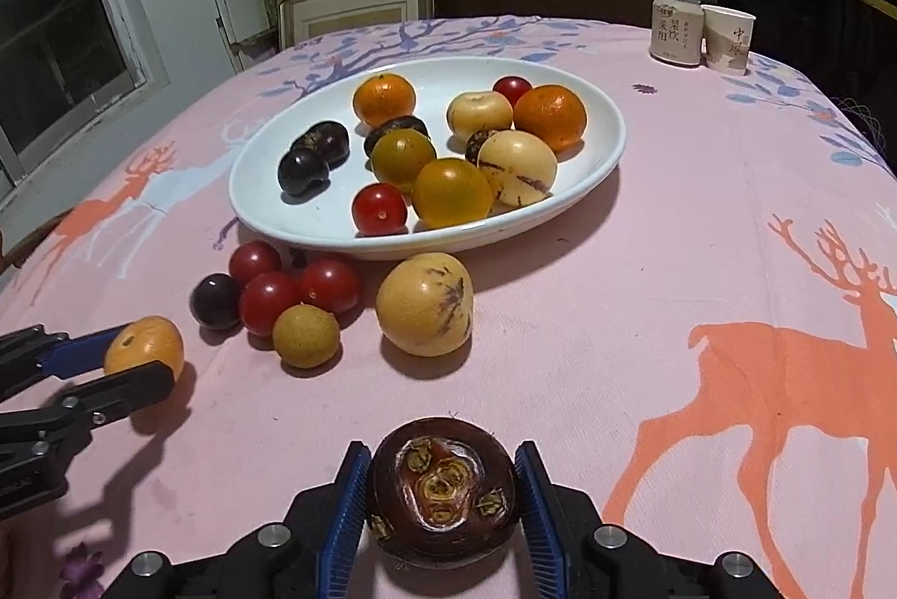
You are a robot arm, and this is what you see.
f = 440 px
Question: If we cropped this photo down to only its right half, would the paper cup still be in it?
Answer: yes

Question: If the paper cup were nudged slightly to the left from the camera's view, would the paper cup and the dark fruit at (443,482) end up closer together or further apart?
Answer: closer together

Question: If the camera were focused on the dark fruit at (443,482), would switching to the paper cup mean focusing farther away?
Answer: yes

